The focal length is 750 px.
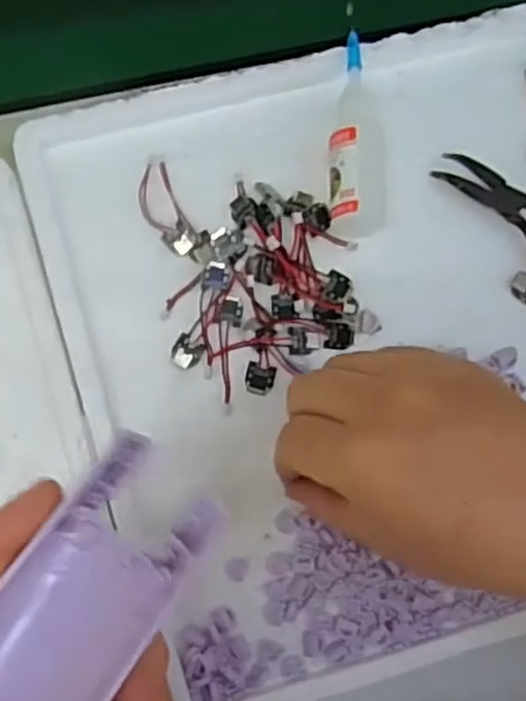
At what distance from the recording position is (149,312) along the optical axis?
33.4 centimetres

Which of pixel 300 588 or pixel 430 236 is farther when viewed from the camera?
pixel 430 236

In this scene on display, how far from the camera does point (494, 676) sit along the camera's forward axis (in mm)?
338

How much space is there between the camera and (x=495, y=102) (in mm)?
367

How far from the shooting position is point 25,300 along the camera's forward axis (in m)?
0.321

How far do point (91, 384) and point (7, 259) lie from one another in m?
0.064

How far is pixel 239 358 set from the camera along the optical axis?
1.089 feet

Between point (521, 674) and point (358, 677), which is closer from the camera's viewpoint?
point (358, 677)

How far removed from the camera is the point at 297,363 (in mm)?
333

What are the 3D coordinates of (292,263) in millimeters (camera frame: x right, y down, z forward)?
(13, -37, 334)

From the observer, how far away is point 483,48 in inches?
14.54

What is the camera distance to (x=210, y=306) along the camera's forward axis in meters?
0.333

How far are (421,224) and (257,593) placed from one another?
0.180m

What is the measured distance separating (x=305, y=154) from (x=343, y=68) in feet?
0.138

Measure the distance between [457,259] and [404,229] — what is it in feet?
0.092

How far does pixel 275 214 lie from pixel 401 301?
69 millimetres

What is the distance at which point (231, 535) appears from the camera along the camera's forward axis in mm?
323

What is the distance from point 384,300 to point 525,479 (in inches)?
5.01

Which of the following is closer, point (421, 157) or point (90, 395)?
point (90, 395)

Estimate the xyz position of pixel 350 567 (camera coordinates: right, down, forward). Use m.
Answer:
(0.037, 0.093, 0.314)

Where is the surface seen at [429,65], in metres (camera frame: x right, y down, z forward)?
(0.076, -0.130, 0.364)
